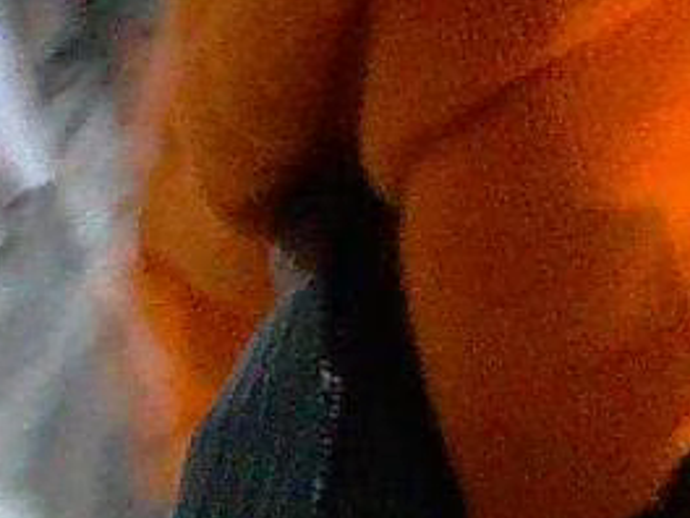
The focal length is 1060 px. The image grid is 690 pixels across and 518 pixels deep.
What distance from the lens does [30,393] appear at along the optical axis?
0.686 meters

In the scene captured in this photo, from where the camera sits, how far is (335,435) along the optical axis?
5.9 cm

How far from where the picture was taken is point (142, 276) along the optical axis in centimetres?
12.9

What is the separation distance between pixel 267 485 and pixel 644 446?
0.069 ft

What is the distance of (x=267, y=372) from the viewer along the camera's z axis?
0.066 meters

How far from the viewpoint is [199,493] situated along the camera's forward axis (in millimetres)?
64

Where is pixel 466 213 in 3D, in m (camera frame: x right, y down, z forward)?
(0.007, -0.003, 0.060)

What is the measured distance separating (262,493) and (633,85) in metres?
0.030

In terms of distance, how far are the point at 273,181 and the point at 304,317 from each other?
20mm

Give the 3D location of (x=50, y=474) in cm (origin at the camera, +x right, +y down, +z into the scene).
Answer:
(-18.2, 13.2, 67.5)

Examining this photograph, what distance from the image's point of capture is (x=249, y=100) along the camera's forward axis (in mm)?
77

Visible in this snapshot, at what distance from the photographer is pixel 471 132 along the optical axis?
0.060 meters

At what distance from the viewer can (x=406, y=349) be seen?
0.065 m

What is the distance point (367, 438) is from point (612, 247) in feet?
0.056

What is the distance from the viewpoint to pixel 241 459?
0.063 metres

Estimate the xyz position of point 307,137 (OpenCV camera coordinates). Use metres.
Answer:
(-0.003, -0.009, 0.078)
